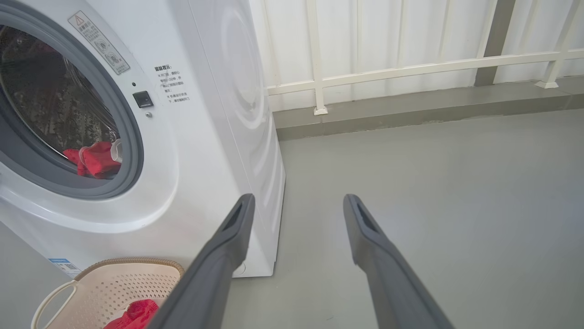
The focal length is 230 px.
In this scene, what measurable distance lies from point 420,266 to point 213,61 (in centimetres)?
55.5

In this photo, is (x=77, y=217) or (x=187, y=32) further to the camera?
(x=77, y=217)

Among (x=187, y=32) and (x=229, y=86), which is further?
(x=229, y=86)

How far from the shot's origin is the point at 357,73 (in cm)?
97.9

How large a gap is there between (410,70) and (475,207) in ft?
2.10

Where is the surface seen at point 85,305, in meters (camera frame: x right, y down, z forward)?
(-0.444, 0.304, 0.448)

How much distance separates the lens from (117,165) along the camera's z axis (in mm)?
438

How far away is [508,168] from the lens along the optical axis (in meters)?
0.66

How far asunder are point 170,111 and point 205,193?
0.14m

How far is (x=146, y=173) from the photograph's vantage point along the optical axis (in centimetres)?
36.8

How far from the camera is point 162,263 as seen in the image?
44.5 cm

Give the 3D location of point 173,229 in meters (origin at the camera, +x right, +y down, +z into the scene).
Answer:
(-0.225, 0.125, 0.415)

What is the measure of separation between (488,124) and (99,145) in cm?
126.9

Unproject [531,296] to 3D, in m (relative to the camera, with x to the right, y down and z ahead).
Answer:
(0.438, 0.244, 0.378)

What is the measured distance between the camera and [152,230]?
41.8 centimetres

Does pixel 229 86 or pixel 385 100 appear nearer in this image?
pixel 229 86

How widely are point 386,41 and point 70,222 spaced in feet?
3.87

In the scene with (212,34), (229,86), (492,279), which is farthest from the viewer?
(492,279)

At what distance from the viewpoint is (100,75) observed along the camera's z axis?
27.7 cm

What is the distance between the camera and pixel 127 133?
0.32 m

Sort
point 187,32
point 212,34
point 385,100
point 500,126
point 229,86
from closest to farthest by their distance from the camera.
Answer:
1. point 187,32
2. point 212,34
3. point 229,86
4. point 500,126
5. point 385,100

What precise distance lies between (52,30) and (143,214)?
31.1 centimetres

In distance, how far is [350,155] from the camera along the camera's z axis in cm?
87.1
